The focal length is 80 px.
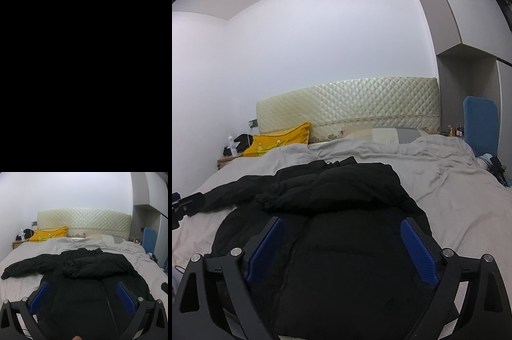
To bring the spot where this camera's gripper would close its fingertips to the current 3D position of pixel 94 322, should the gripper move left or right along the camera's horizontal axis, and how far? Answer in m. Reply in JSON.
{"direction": "right", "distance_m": 0.037}

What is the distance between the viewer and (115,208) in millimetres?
1204

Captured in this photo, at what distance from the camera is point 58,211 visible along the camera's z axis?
1169 millimetres

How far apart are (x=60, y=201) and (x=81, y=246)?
1027mm

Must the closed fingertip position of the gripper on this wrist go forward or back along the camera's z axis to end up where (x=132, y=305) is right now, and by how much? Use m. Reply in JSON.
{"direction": "back", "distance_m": 0.069}

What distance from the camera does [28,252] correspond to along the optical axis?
0.683m

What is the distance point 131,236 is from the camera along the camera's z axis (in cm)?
136.4

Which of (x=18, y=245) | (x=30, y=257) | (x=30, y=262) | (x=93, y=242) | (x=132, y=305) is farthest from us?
(x=18, y=245)

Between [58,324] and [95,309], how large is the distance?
0.136 m

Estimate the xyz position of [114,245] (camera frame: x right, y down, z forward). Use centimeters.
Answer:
(37.0, -13.2, 90.3)

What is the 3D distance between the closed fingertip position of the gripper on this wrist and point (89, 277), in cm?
25.2

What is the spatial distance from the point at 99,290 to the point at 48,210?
144.8cm

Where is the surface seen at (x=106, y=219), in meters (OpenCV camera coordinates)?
(0.382, -0.621, 1.228)

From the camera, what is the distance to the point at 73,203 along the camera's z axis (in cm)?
117.1

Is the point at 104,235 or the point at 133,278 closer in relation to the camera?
the point at 133,278

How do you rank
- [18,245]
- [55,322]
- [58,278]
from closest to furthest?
[55,322] < [58,278] < [18,245]

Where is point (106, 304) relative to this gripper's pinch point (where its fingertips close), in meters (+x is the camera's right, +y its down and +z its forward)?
(0.086, 0.137, 0.115)

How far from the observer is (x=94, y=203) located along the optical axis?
3.847 ft

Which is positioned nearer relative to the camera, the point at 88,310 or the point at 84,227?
the point at 88,310

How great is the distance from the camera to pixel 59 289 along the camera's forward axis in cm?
32.4

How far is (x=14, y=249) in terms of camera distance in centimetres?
75.4

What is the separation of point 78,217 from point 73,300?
1258mm

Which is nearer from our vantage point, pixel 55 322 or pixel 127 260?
pixel 55 322

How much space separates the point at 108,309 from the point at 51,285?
266mm

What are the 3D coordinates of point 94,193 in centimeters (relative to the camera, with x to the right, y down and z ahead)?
(18.1, -111.3, 108.7)

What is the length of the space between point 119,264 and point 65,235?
983 mm

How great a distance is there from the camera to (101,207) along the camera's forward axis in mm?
1200
